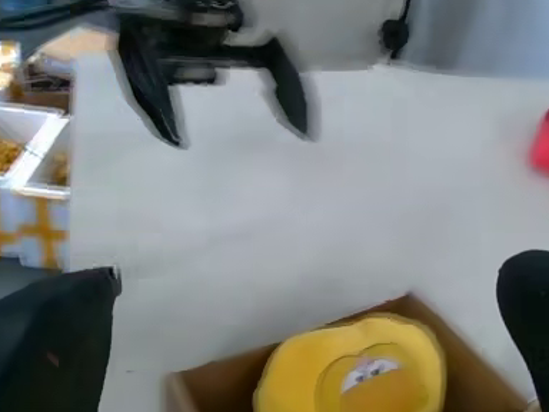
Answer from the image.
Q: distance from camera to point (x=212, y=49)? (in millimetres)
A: 331 millimetres
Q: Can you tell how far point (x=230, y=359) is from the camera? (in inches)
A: 10.3 inches
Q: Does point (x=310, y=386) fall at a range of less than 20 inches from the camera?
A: Yes
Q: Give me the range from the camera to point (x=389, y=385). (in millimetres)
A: 250 millimetres
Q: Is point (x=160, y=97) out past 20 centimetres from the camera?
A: Yes
